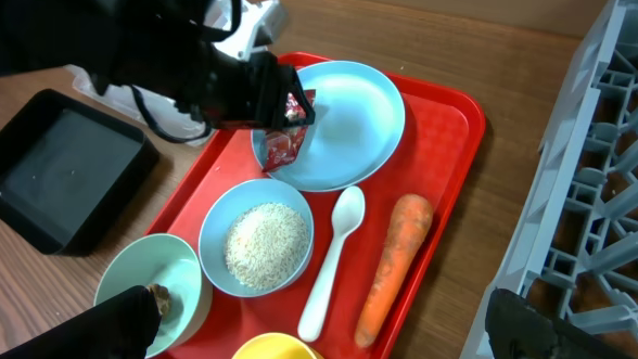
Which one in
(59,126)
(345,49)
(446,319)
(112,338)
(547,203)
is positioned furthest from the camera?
(59,126)

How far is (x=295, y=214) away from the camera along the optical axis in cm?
37.8

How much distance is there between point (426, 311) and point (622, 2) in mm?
322

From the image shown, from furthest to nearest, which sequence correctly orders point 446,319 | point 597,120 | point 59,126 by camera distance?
point 59,126 → point 597,120 → point 446,319

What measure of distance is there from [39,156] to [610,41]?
72.2 centimetres

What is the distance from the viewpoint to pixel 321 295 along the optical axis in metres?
0.34

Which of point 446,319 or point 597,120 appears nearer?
point 446,319

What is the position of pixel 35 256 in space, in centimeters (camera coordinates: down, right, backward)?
(10.1, -37.2, -45.8)

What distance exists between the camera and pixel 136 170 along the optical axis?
1.471 ft

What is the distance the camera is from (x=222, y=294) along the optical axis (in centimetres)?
37.1

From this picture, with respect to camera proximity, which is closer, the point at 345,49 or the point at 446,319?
the point at 446,319

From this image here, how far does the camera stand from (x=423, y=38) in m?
0.47

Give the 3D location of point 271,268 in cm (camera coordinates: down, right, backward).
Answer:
(9.0, -4.8, -35.8)

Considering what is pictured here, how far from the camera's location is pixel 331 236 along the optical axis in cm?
37.1

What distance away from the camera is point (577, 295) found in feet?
0.97

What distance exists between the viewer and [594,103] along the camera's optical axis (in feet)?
0.87

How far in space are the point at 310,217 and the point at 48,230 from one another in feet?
1.24

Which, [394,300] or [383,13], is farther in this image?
[383,13]

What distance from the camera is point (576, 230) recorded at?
0.32m

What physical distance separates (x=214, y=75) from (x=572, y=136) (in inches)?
11.08

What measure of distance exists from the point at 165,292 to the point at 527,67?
0.48 m

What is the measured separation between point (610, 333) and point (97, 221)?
527mm

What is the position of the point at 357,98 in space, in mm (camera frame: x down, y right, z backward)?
(-102, 48, -439)
